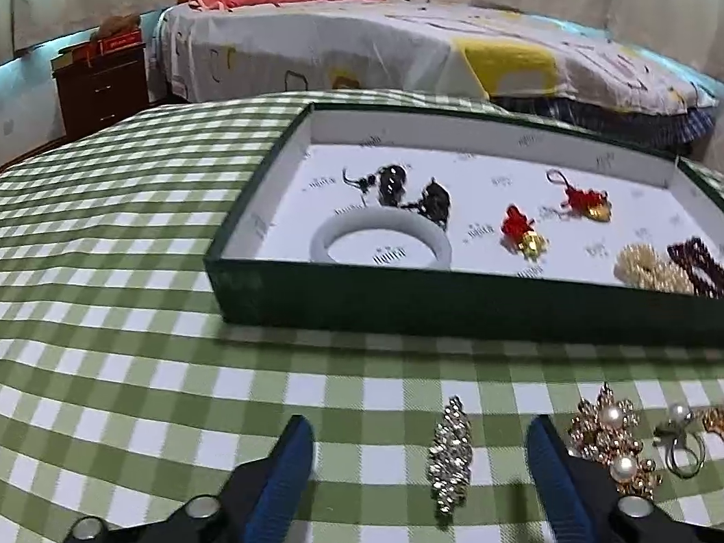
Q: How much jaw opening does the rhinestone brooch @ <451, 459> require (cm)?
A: 1.5 cm.
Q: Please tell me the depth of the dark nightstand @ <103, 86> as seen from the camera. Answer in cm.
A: 126.1 cm.
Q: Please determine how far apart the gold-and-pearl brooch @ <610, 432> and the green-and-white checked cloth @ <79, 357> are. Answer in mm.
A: 217 mm.
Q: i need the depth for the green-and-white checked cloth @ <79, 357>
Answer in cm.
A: 14.1 cm.
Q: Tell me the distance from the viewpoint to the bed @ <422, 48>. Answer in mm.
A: 487 mm.
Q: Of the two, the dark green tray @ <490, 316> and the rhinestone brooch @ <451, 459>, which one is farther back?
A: The dark green tray.
